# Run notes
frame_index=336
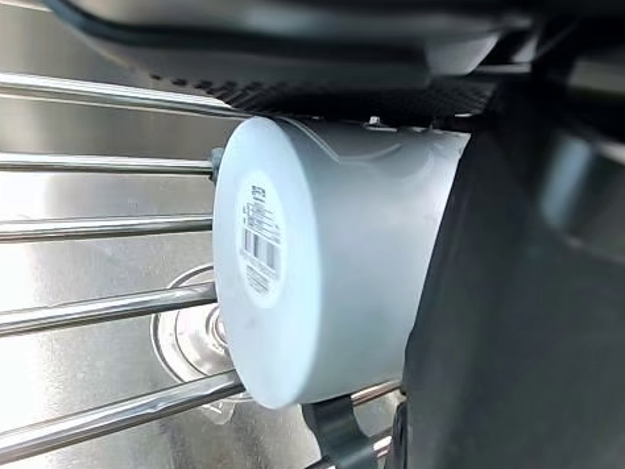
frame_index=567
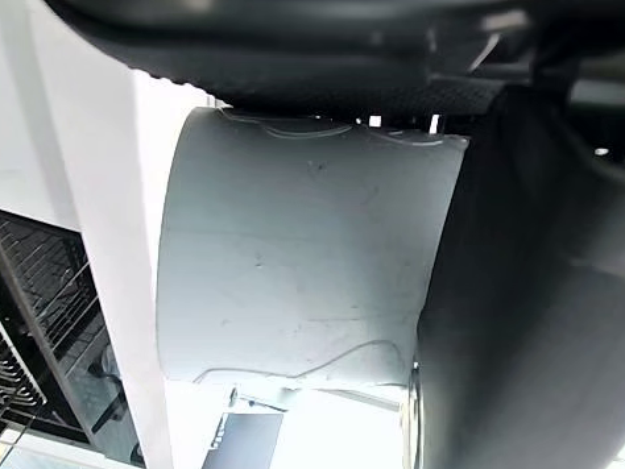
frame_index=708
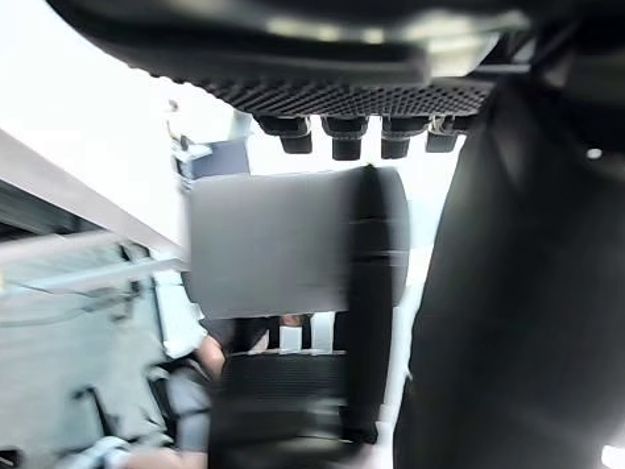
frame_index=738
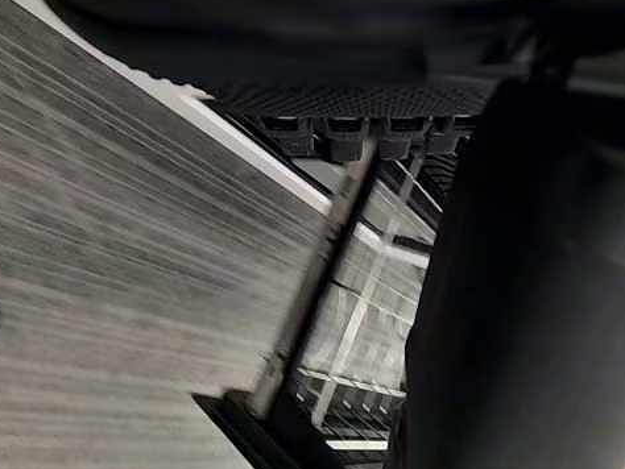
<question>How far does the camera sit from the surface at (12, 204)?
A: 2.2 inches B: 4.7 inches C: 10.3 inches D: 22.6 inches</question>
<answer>D: 22.6 inches</answer>
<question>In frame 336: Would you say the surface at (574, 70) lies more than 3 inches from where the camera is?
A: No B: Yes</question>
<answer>A: No</answer>
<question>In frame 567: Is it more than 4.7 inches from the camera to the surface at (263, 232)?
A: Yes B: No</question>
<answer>B: No</answer>
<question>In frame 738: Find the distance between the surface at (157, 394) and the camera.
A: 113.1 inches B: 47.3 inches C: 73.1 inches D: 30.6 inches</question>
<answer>D: 30.6 inches</answer>
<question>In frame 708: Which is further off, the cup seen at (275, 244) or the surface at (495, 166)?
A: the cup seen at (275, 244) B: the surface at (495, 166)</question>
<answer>A: the cup seen at (275, 244)</answer>
